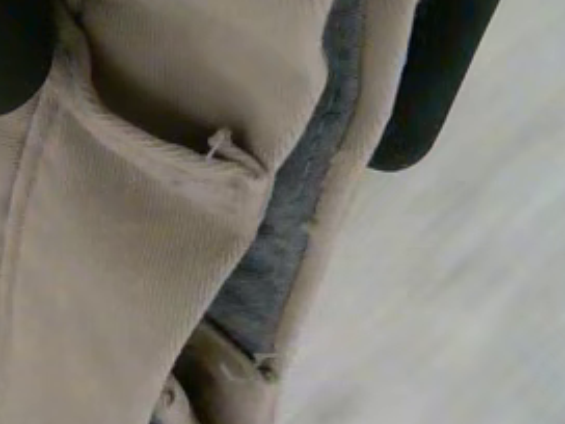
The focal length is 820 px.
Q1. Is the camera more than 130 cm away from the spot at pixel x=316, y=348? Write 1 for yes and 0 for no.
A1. 0

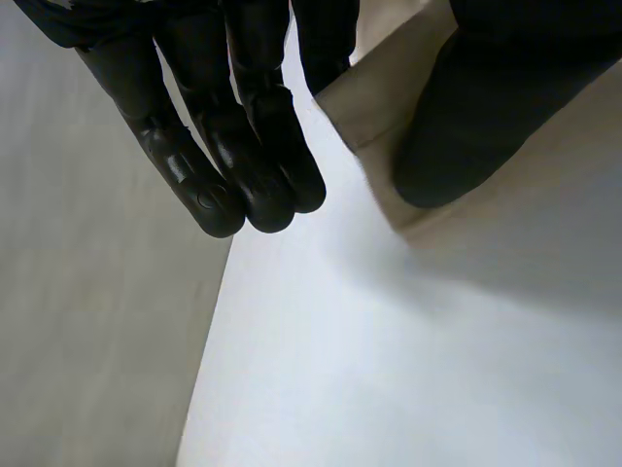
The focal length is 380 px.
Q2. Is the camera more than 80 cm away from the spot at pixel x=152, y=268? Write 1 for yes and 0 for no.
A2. 0

